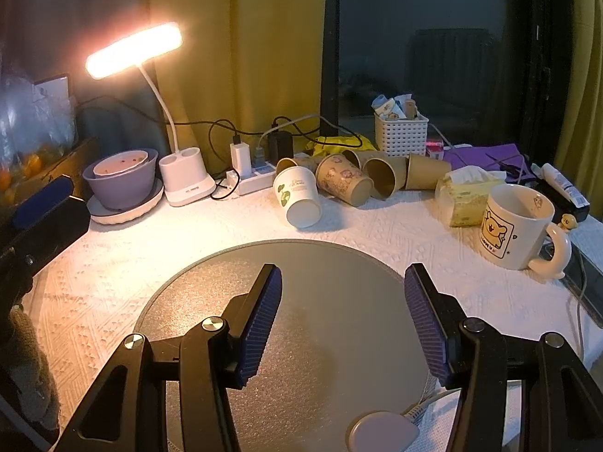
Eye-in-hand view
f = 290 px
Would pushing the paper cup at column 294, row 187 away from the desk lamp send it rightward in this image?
yes
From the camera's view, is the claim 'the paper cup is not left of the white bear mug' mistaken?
yes
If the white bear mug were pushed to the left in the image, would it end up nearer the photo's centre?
yes
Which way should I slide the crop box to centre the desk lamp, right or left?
left
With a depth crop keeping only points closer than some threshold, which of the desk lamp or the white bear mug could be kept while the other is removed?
the white bear mug
